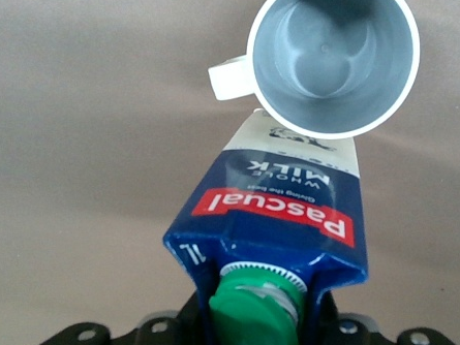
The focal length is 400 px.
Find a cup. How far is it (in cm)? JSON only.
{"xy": [330, 63], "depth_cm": 28.1}
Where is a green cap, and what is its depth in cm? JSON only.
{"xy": [256, 328], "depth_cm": 11.7}
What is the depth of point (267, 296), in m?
0.12
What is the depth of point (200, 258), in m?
0.13
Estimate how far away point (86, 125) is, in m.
0.31
